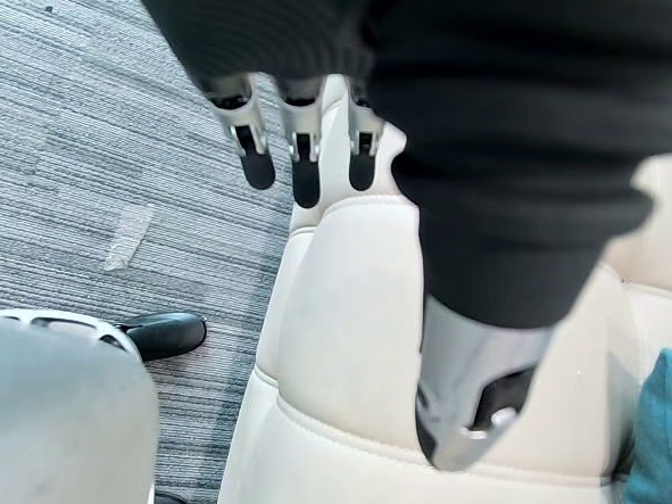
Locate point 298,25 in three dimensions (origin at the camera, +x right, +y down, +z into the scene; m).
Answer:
(-0.007, -0.040, 0.063)

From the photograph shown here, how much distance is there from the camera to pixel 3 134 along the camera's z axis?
0.54 metres

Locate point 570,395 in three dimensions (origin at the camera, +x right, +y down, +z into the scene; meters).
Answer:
(0.193, 0.118, 0.279)

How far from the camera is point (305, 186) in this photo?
0.18m

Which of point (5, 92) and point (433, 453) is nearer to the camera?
point (433, 453)

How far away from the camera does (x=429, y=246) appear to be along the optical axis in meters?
0.07

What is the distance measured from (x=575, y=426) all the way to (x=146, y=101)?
0.74 m

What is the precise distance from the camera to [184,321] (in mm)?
570

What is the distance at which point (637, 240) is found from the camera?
350 millimetres

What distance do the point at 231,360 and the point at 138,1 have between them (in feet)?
2.18

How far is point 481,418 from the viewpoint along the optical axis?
3.16 inches

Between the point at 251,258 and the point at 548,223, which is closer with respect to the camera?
the point at 548,223

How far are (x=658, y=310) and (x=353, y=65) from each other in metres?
0.44

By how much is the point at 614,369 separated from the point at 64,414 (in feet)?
1.33

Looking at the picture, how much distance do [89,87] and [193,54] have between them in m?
0.68

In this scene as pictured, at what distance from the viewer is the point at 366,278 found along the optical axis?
0.31 meters

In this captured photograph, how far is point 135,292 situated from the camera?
0.57 m

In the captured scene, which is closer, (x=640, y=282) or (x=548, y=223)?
(x=548, y=223)

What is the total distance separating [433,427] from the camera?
88 millimetres

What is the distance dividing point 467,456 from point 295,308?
0.991 feet

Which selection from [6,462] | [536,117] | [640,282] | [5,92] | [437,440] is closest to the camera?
[536,117]

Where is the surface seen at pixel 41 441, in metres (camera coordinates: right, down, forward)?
(-0.133, 0.086, 0.156)

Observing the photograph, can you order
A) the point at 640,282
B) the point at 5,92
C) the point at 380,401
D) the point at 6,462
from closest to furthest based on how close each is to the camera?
1. the point at 6,462
2. the point at 380,401
3. the point at 640,282
4. the point at 5,92
